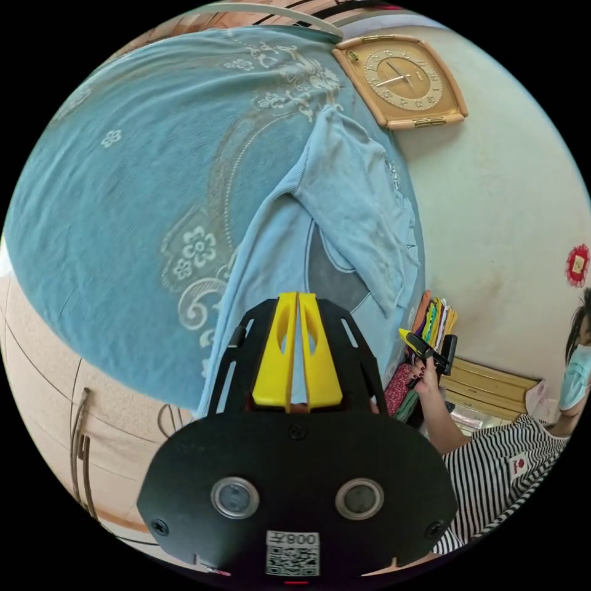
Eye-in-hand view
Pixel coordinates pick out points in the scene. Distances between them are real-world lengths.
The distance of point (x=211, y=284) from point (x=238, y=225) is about 0.10 metres.
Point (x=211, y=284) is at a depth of 0.25 metres.
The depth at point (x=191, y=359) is 0.24 metres.
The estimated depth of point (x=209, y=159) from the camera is 0.19 metres.
